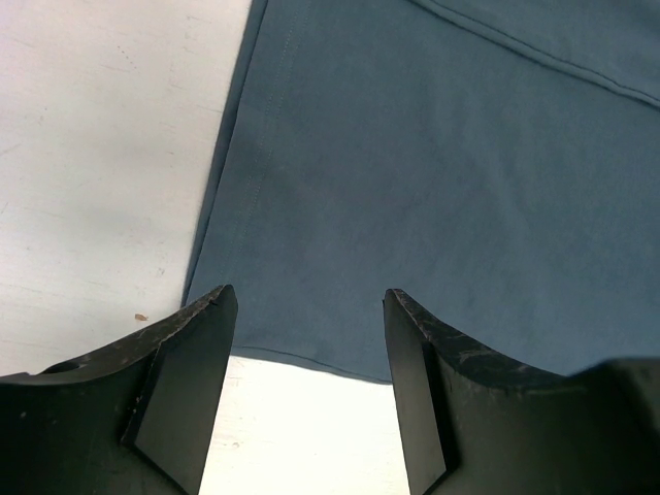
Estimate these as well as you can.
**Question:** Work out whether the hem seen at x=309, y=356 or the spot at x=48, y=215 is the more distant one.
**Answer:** The hem seen at x=309, y=356

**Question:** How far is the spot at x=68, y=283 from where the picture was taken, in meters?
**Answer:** 0.221 m

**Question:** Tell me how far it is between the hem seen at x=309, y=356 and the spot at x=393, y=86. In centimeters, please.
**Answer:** 17.6 cm

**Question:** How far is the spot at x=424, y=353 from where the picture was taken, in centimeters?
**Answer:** 8.9 cm

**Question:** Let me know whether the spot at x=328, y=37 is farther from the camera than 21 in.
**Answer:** Nope

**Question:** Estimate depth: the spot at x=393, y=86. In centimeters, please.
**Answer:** 24.1 cm

